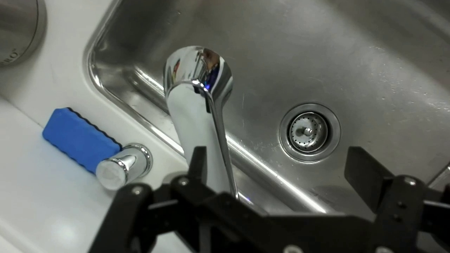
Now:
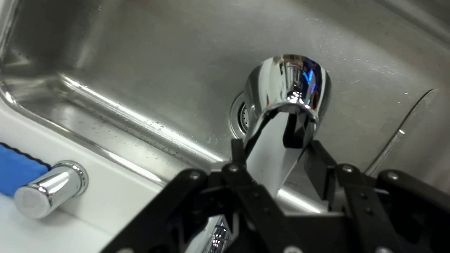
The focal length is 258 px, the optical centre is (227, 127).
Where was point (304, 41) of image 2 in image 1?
[364, 67]
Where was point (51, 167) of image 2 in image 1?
[122, 147]
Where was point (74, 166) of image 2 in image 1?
[142, 149]
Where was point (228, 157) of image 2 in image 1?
[271, 166]
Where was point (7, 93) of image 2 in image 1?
[96, 76]
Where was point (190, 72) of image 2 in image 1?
[249, 81]
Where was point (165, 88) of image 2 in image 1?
hidden
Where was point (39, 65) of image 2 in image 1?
[120, 54]
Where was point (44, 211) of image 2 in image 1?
[118, 184]
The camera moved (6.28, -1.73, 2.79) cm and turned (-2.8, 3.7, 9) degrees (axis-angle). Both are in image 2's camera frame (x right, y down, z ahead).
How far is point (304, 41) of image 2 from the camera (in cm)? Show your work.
Same point in image 1: (364, 67)
Lens distortion: small
Without the rotation = (364, 67) rotated by (2.8, -3.7, -9) degrees = (333, 36)
Shift in x = 333 − 304 = 29 px
Pixels from centre = 333 − 227 = 106 px
Depth = (focal length × move right − pixels from centre × move ahead) ÷ shift = (258 × 6.28 − 106 × 2.79) ÷ 29 = (1620.24 − 295.74) ÷ 29 = 1324.5 ÷ 29 = 45.7 cm
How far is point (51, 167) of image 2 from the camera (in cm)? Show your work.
Same point in image 1: (122, 147)
Lens distortion: small
Without the rotation = (122, 147) rotated by (2.8, -3.7, -9) degrees = (106, 153)
Shift in x = 106 − 51 = 55 px
Pixels from centre = 106 − 227 = -121 px
Depth = (focal length × move right − pixels from centre × move ahead) ÷ shift = (258 × 6.28 − (-121) × 2.79) ÷ 55 = (1620.24 − (-337.59)) ÷ 55 = 1957.83 ÷ 55 = 35.6 cm
